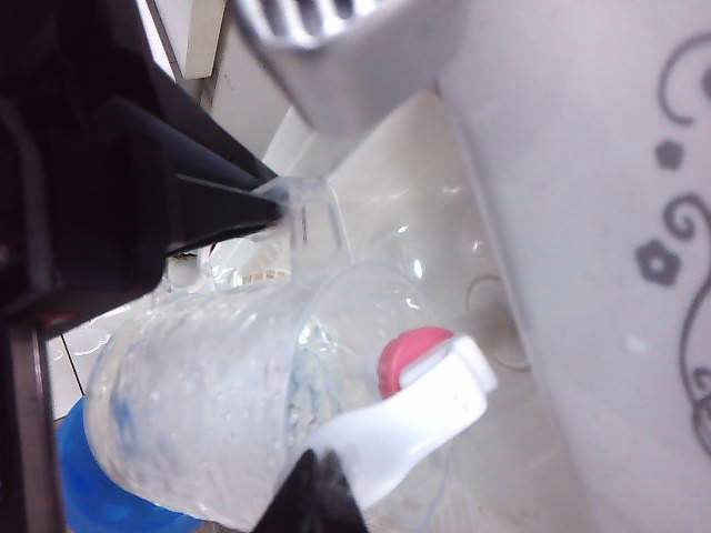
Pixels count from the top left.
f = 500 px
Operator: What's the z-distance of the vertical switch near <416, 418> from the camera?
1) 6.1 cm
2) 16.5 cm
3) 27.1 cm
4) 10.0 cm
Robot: 4) 10.0 cm
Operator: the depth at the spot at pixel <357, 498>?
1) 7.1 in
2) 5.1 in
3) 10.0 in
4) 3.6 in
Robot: 4) 3.6 in
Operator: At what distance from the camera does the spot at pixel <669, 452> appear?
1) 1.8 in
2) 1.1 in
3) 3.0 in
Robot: 3) 3.0 in
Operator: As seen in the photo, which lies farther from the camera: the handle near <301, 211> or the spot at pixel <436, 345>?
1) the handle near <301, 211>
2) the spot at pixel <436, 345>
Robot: 1) the handle near <301, 211>
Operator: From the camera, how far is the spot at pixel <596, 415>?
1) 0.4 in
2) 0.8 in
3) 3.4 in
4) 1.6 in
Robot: 3) 3.4 in
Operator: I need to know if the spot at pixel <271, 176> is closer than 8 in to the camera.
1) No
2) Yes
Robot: 2) Yes
